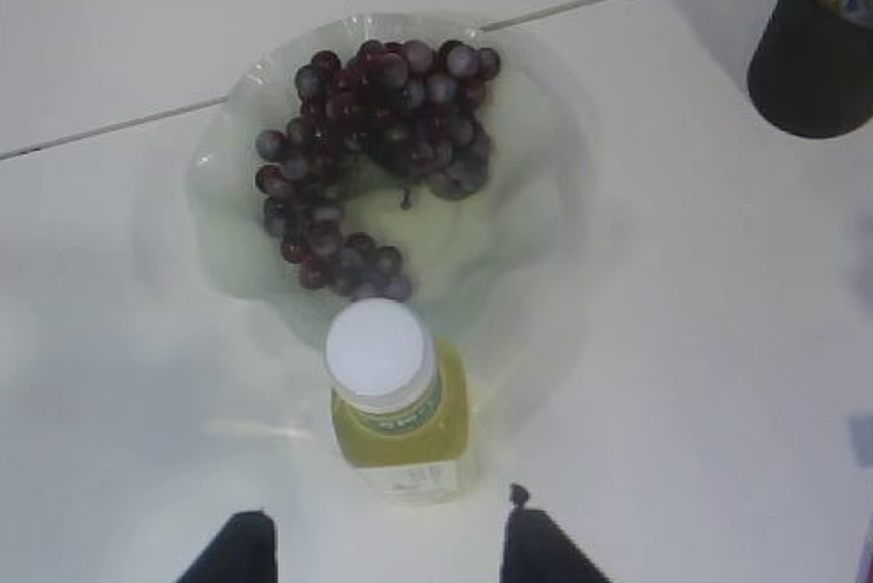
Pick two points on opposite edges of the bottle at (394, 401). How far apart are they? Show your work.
Real size ~ 5.9 cm
Edge pixels: (332, 409), (466, 393)
Apparent size = sqrt((466 - 332)**2 + (409 - 393)**2) = 135 px
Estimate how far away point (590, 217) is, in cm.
53.8
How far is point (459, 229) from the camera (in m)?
0.55
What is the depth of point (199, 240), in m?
0.57
